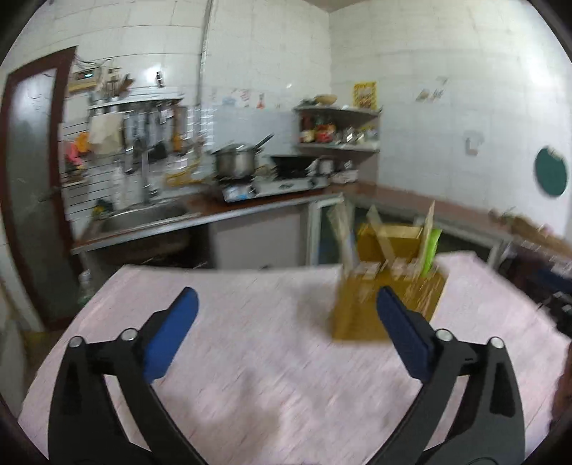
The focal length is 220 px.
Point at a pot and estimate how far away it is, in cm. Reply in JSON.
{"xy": [235, 160], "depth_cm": 109.2}
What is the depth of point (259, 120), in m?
1.523
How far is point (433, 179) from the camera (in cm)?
140.3
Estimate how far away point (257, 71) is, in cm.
137.4
